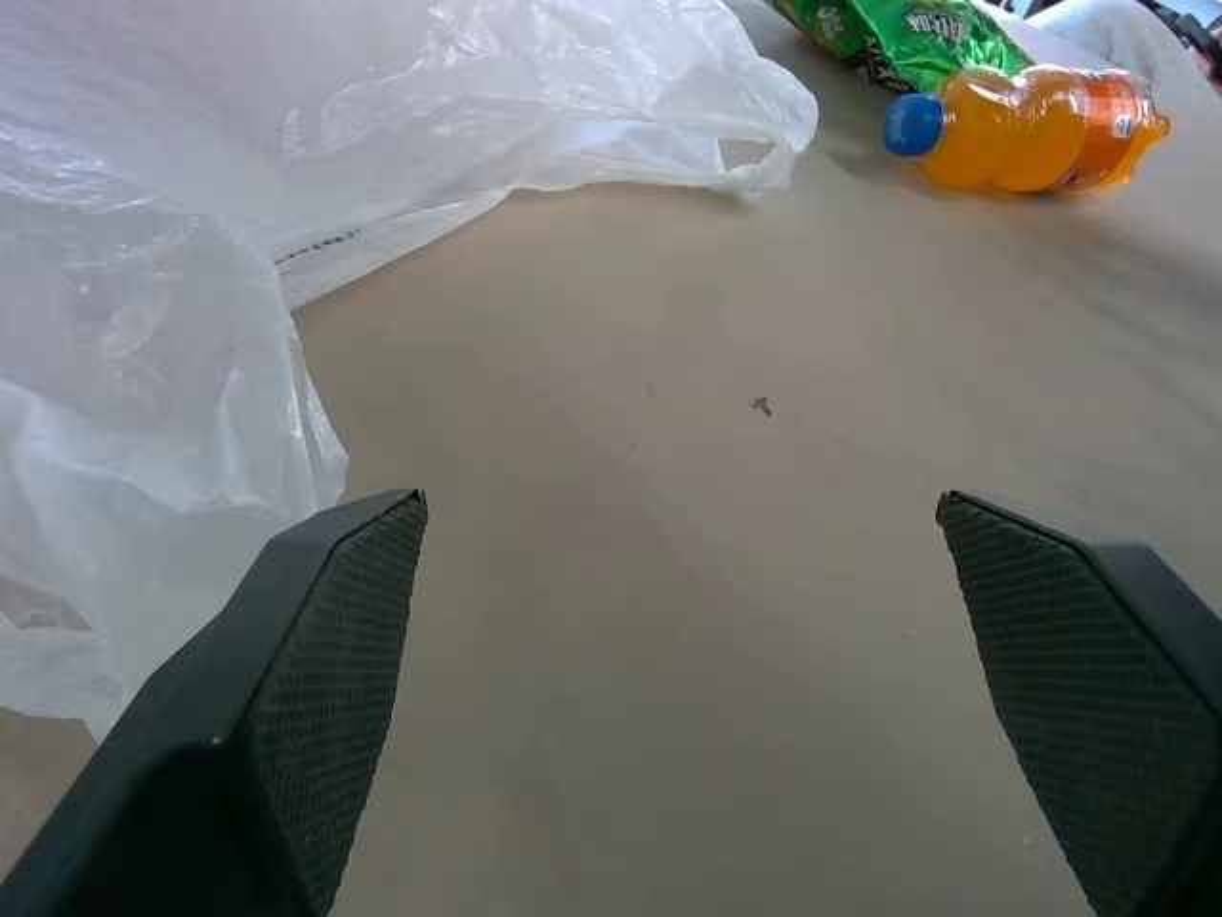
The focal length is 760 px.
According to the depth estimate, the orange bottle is three hundred sixty millimetres from the camera.
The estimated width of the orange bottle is fifty-eight millimetres.
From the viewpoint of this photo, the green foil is four hundred one millimetres away.
